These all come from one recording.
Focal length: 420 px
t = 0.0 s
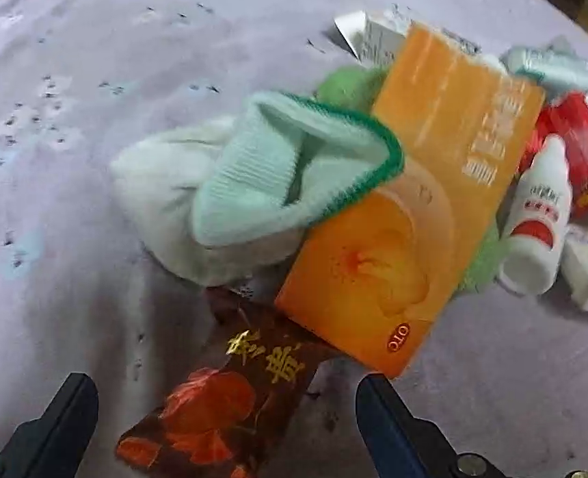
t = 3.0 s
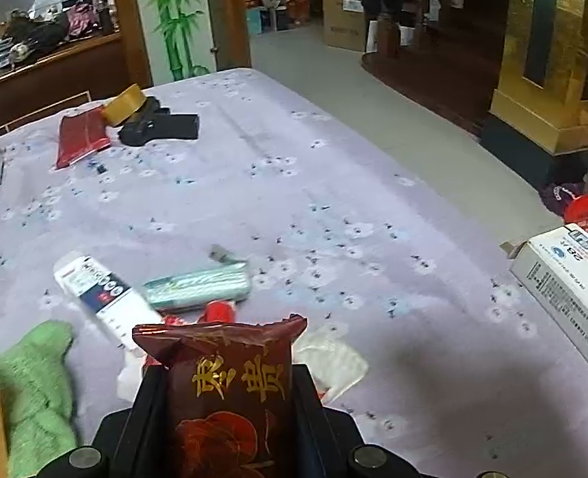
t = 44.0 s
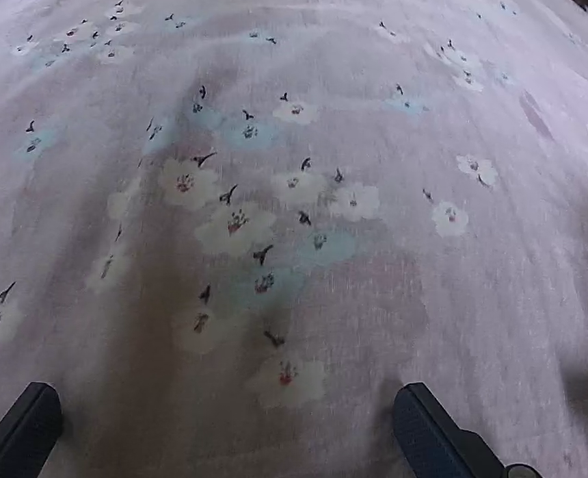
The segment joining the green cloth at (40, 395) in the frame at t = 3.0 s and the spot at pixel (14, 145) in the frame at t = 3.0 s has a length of 51.4 centimeters.
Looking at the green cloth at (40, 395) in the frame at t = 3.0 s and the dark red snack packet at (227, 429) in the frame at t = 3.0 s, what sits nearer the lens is the dark red snack packet.
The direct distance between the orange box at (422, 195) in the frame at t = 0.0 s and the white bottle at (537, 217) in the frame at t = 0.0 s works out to 8.0 centimeters.
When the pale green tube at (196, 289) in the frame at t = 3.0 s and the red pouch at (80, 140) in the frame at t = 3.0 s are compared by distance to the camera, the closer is the pale green tube.
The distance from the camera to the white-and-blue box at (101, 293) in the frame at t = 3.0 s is 29.1 centimeters.
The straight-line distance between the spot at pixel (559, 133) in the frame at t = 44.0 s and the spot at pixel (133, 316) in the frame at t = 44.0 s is 25.1 centimeters.
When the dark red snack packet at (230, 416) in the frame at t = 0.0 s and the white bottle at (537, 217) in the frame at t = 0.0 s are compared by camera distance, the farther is the white bottle.
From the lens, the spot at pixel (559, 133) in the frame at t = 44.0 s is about 21.6 centimeters away.
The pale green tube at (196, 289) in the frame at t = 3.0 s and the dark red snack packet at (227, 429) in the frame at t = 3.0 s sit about 20.2 centimeters from each other.
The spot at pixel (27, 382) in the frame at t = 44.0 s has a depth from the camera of 10.2 centimeters.
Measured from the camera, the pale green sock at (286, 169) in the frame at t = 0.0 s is 10.9 centimeters away.
